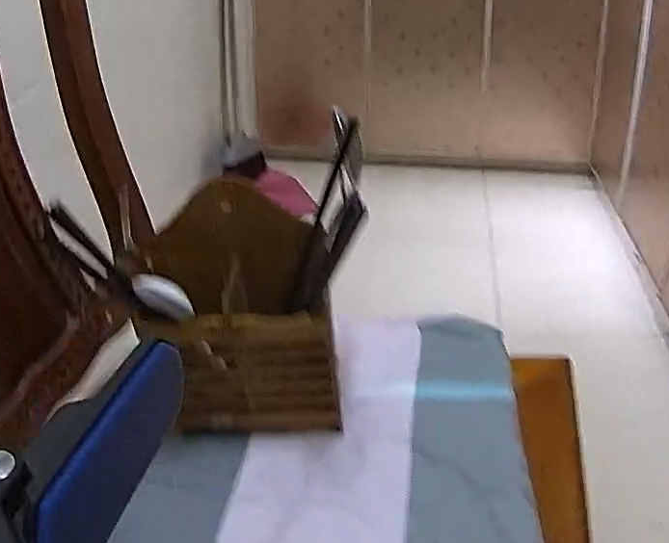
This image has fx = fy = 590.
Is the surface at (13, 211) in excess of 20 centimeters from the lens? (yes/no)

Yes

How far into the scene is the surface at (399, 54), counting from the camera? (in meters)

Depth: 1.754 meters.

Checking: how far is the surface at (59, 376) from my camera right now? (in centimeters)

It's about 42.5 centimeters away.

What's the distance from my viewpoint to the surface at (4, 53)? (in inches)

It's 30.2 inches away.

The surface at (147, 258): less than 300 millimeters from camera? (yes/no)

No

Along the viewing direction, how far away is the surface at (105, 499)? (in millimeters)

The surface at (105, 499) sits about 86 millimeters away.

